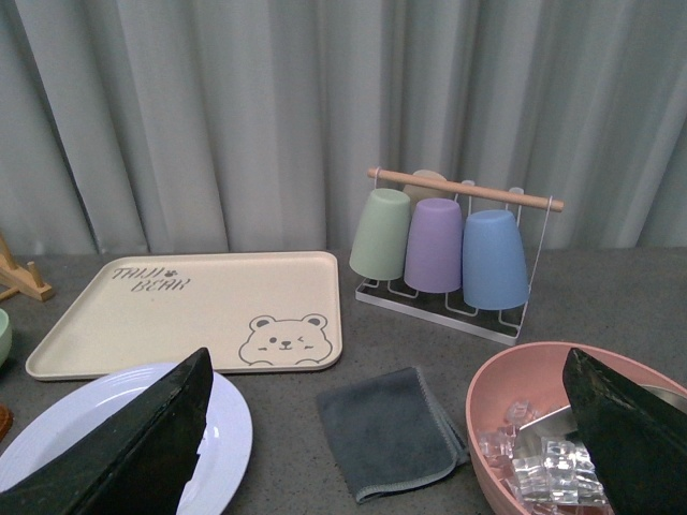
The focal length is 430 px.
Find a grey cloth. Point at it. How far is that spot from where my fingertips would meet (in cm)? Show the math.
Where the fingertips would meet: at (377, 358), depth: about 10.0 cm
Grey cloth: at (389, 430), depth: about 42.5 cm
Forward = object depth - fingertip depth = 42.5 - 10.0 = 32.5 cm
Right of the fingertips: about 3.7 cm
Down from the fingertips: about 14.5 cm
Distance = sqrt(forward^2 + right^2 + down^2) = sqrt(32.5^2 + 3.7^2 + 14.5^2) = 35.8 cm
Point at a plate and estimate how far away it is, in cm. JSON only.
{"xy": [231, 440], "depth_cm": 39.3}
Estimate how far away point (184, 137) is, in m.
0.65
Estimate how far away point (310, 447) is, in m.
0.42
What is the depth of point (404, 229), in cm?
56.1
